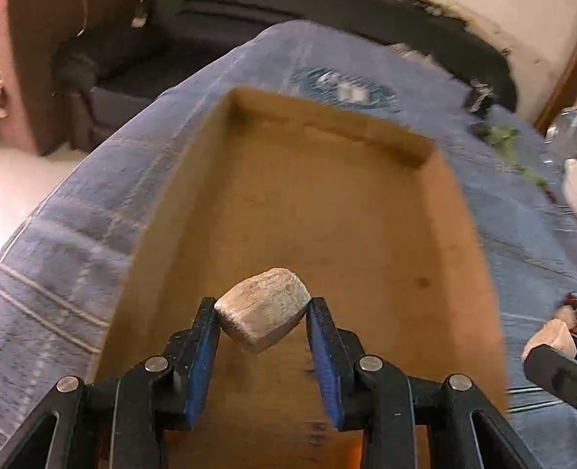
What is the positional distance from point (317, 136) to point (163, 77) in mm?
1027

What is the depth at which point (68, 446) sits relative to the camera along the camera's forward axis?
1.65 inches

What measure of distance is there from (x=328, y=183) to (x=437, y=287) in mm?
118

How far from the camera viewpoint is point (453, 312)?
7.53 inches

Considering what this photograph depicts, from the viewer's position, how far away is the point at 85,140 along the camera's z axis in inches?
44.17

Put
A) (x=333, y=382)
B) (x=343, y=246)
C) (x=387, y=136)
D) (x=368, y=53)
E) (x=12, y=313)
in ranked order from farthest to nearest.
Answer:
(x=368, y=53) > (x=387, y=136) > (x=343, y=246) > (x=12, y=313) > (x=333, y=382)

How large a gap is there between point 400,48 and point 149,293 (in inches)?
46.27

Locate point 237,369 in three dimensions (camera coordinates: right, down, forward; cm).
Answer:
(-2.5, 6.8, 14.0)

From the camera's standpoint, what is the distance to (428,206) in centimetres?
25.6

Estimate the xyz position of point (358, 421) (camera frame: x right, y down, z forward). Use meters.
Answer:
(0.019, 0.048, 0.066)

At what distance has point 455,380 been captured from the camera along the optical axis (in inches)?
2.76

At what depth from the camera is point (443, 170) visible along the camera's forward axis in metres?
0.246

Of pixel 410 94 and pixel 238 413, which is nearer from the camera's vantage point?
pixel 238 413

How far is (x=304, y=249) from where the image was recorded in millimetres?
195

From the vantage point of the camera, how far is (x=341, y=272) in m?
0.191

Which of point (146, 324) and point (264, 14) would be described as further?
point (264, 14)

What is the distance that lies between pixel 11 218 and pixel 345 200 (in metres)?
1.394

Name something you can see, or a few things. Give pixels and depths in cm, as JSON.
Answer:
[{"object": "dark sofa", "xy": [265, 13], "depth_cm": 108.3}, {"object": "shallow cardboard box", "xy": [314, 210], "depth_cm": 21.8}]
